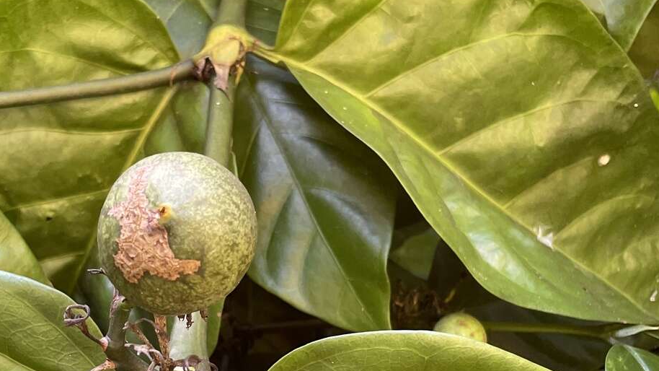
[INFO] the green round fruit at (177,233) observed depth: 0.350 metres
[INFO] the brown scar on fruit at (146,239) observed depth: 0.349 metres
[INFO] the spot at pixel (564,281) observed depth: 0.435 metres
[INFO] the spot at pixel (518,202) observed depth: 0.443 metres
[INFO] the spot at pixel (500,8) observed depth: 0.430 metres
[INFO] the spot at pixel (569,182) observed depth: 0.443 metres
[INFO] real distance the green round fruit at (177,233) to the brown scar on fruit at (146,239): 0.008 metres
